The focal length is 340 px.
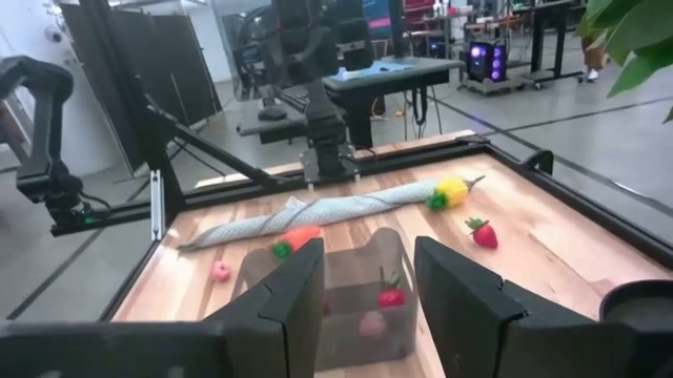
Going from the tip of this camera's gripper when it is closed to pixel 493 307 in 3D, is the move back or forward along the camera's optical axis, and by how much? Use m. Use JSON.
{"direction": "back", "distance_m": 0.047}

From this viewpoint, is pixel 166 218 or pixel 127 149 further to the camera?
pixel 127 149

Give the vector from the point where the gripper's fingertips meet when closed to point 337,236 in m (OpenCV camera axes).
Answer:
(-0.011, 0.059, 0.471)

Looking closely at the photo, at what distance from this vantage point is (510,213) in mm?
559

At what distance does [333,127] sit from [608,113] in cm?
371.4

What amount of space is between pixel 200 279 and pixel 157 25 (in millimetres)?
4989

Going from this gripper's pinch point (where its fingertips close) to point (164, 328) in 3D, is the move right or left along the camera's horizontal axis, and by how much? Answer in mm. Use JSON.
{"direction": "left", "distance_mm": 28}

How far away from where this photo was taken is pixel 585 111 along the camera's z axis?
339.0cm

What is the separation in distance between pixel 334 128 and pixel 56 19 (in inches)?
168.57

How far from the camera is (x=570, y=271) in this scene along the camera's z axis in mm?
426

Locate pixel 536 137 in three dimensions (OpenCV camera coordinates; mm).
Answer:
(1781, -484, 3028)

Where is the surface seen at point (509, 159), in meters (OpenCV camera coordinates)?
(0.359, -0.067, 0.709)

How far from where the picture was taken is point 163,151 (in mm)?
712

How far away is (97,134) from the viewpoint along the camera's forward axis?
142.65 inches

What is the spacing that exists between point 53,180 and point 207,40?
16.243 feet

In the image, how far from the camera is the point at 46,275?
223.9cm

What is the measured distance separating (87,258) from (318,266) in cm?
290.3

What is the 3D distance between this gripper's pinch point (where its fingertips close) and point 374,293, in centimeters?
35.1

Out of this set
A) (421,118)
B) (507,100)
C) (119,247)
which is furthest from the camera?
(507,100)

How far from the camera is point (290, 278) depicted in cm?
7.5

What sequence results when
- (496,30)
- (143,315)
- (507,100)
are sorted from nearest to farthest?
(143,315)
(507,100)
(496,30)

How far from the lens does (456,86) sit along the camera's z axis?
5.11 m

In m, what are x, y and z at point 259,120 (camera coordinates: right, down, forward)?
(-0.269, -0.244, 1.174)

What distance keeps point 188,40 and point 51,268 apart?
3.71 metres

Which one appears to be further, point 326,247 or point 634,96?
point 634,96

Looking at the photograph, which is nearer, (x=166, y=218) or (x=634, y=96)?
(x=166, y=218)

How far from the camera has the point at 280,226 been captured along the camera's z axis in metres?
0.61
